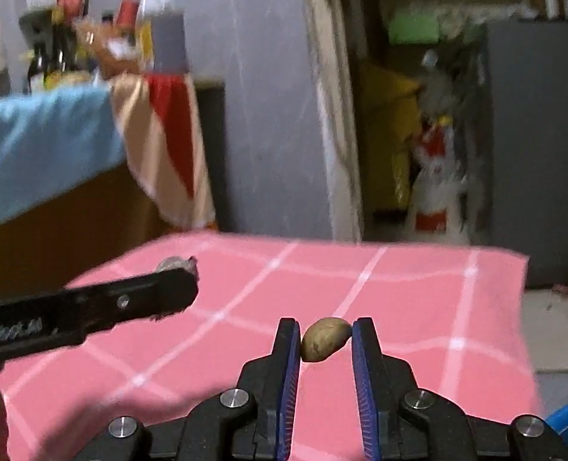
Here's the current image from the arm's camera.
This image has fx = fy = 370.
What's the distance between the small tan scrap @ [324, 338] and the point at [94, 374]?
=> In the real scene, the small tan scrap @ [324, 338] and the point at [94, 374] are separated by 23.3 cm, point to point.
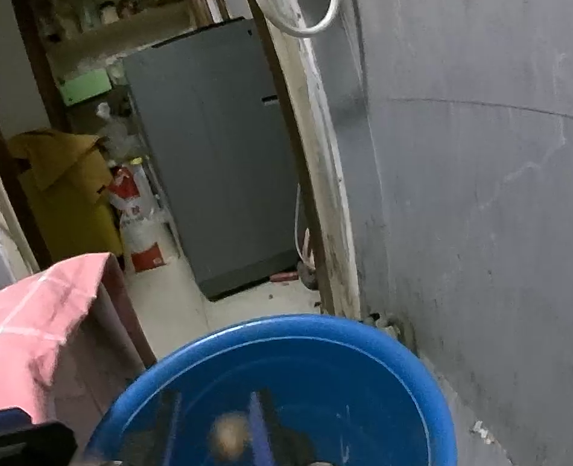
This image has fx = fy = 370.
What's the distance between the point at [445, 238] and the point at [141, 454]?
=> In the real scene, the point at [445, 238] and the point at [141, 454] are separated by 66.6 cm, point to point.
